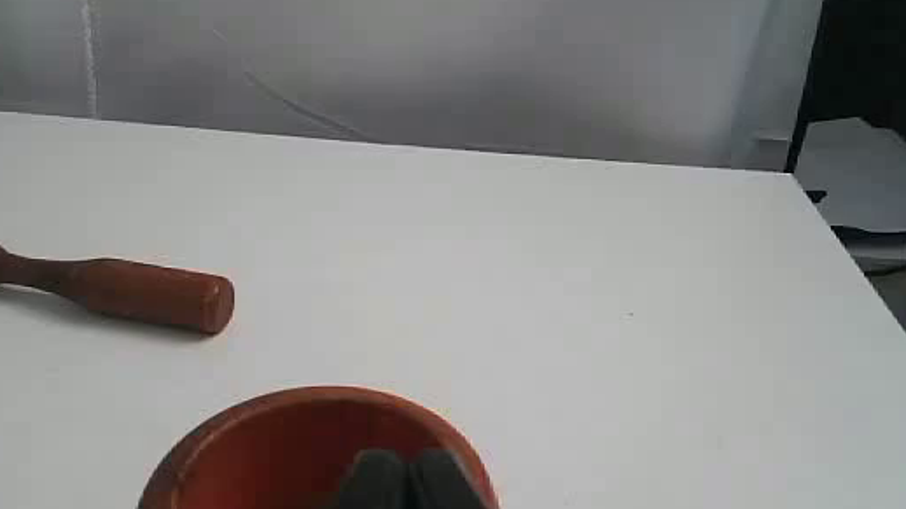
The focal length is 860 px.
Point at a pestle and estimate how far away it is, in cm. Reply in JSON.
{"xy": [104, 287], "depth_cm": 45.9}
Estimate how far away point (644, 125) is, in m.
0.761
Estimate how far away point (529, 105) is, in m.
0.757
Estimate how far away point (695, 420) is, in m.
0.422
